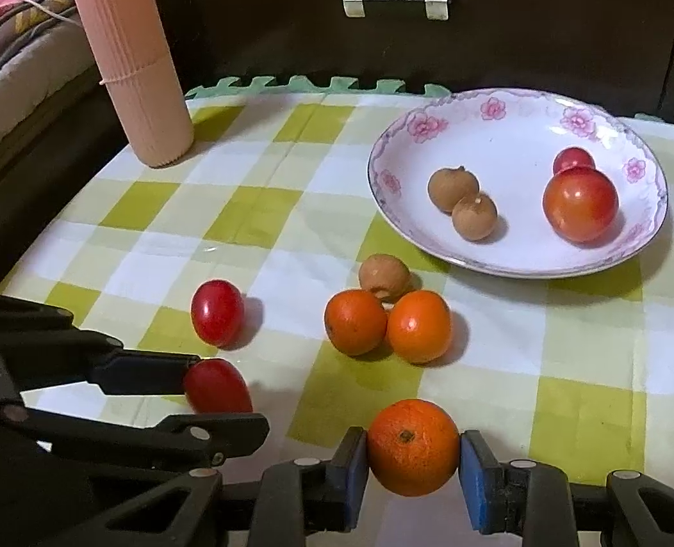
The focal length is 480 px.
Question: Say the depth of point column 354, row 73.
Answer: 43.7 cm

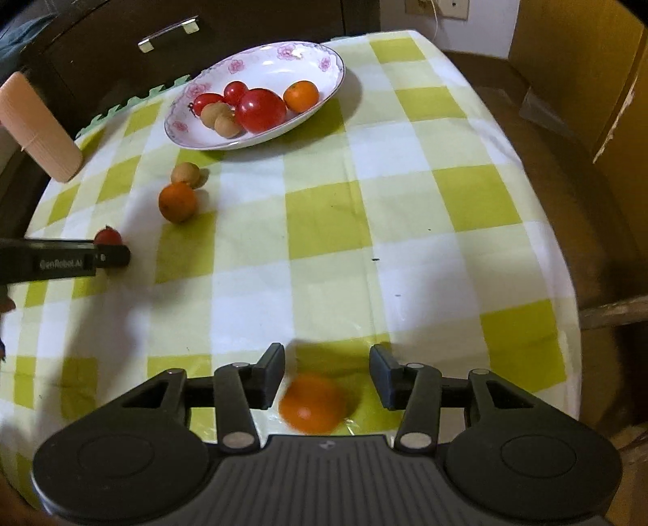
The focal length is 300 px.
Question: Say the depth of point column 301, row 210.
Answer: 21.6 cm

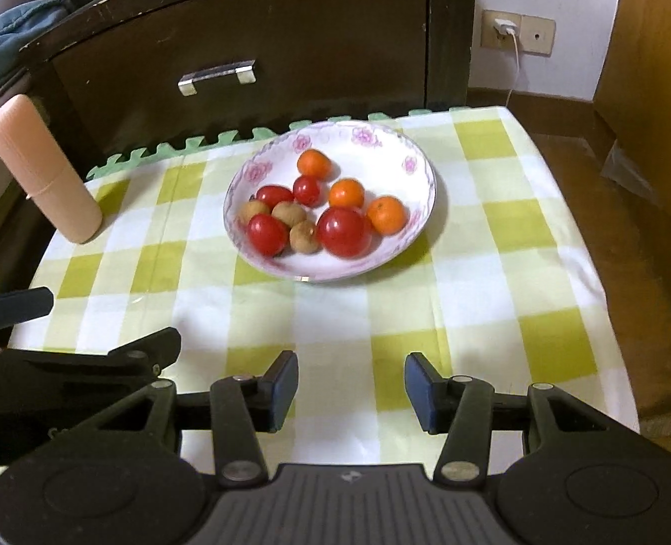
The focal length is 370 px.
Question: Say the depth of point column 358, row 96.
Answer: 38.9 cm

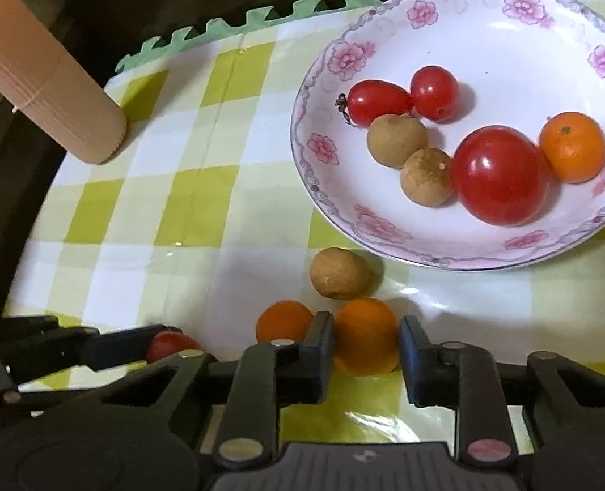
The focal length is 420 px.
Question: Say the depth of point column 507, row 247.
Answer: 15.7 cm

